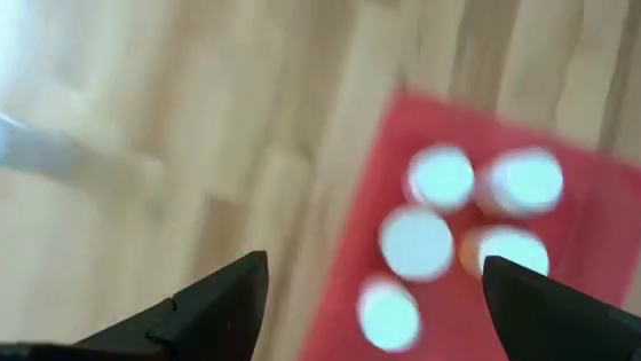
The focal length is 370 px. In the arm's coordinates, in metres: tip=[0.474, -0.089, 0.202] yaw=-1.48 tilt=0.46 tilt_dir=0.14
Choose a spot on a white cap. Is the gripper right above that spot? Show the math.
White cap: pixel (416, 236)
Where the gripper would land: (367, 258)
Gap right in the picture: about 0.030 m
Gap up in the picture: about 0.015 m
Picture right, in the arm's axes = (cos(yaw), sin(yaw)) = (cos(-1.48), sin(-1.48)) = (0.091, -0.996)
Picture up, in the arm's axes = (-sin(yaw), cos(yaw)) = (0.996, 0.091)
Move = gap right * picture right + gap up * picture up = 0.030 * (0.091, -0.996) + 0.015 * (0.996, 0.091) = (0.018, -0.029) m
Goal = tip + move = (0.474, -0.089) + (0.018, -0.029) = (0.492, -0.118) m
Distance to move = sqrt(0.018^2 + (-0.029)^2) = 0.034 m
Lined up (within 0.02 m)? 0.034 >= 0.02, so no
